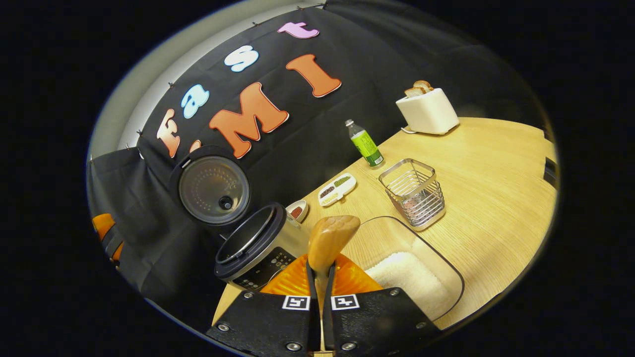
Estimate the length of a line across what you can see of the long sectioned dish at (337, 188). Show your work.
Physical size ≈ 16.8 cm
Edges: (319, 203), (354, 176)
Apparent size = √((354 − 319)² + (203 − 176)²) = 44 px
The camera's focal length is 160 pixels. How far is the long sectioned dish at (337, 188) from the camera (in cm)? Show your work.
Distance from the camera = focal length × physical size / apparent size = 160 × 16.8 / 44 = 61.1 cm
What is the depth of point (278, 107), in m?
0.638
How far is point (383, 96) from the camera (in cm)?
62.8
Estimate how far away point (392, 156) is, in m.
0.538
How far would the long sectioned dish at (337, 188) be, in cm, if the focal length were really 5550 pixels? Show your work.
Distance from the camera = focal length × physical size / apparent size = 5550 × 16.8 / 44 = 2119.1 cm
